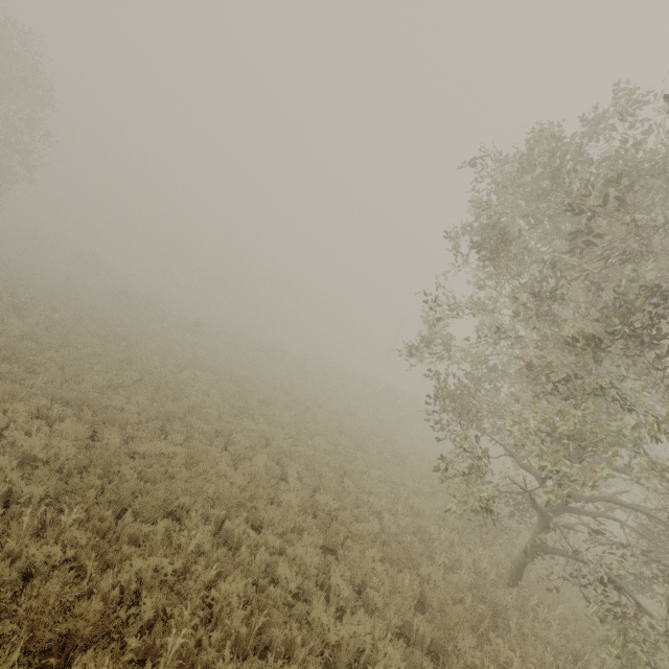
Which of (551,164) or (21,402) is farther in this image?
(21,402)

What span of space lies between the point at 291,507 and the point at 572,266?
8.20m

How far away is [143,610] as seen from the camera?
13.9ft

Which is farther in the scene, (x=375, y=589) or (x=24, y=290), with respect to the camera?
(x=24, y=290)

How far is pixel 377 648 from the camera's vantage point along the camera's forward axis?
17.6 ft

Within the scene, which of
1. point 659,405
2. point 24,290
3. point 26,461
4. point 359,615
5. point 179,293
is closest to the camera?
point 359,615

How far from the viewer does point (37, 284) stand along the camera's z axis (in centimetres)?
2409

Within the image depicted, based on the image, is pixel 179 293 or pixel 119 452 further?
pixel 179 293

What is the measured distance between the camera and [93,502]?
5824 mm

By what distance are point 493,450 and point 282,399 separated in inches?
695

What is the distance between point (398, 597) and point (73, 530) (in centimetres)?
540

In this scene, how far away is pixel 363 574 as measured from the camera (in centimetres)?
669

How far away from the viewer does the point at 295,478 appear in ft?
32.9

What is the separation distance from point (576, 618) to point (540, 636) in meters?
2.57

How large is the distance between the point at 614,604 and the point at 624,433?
10.5 feet

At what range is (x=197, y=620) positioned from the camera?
13.9ft

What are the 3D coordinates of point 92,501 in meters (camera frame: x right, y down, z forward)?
(-4.21, 2.90, 5.82)

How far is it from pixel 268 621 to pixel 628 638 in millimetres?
5729

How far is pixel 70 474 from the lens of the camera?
21.6 ft

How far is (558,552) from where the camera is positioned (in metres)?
7.38

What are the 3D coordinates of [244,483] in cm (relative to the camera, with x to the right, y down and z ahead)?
(-226, 372, 834)

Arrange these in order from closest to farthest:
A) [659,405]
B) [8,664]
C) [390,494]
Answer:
[8,664] < [659,405] < [390,494]

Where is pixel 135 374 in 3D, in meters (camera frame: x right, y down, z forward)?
(-7.52, 1.52, 12.63)
